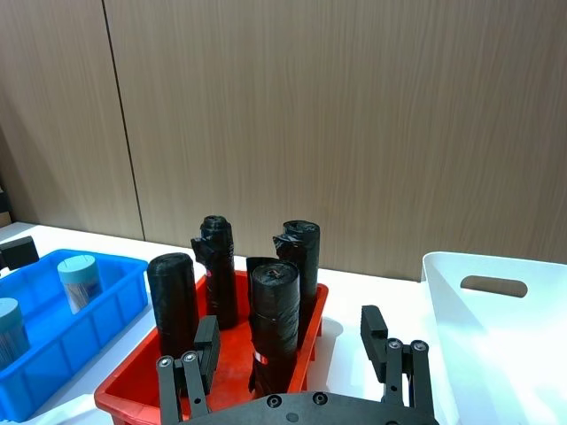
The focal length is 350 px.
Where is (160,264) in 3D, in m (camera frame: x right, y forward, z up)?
(-0.117, 0.336, -0.050)

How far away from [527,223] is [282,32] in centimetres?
46.8

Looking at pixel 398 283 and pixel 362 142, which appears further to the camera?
pixel 398 283

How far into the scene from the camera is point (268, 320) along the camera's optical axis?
1.051 ft

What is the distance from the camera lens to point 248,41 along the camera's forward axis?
55.1 centimetres

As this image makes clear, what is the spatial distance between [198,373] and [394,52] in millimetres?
499

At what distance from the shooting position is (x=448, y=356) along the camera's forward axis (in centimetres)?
44.5

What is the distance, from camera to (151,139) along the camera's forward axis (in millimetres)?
669

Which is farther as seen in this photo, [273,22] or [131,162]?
[131,162]

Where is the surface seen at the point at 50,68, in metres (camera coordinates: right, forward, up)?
(-0.454, 0.678, 0.284)

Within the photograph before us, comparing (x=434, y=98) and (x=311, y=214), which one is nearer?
(x=434, y=98)

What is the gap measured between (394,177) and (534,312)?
0.850 ft

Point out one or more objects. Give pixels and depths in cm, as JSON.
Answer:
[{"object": "blue box", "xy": [84, 328], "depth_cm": 42.5}, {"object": "white box", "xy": [496, 346], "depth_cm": 45.2}]

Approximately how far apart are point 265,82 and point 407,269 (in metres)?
0.397

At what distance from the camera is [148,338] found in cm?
37.5

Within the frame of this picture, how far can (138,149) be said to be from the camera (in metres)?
0.685

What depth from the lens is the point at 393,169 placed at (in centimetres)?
55.0

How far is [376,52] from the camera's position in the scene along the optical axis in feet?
1.640
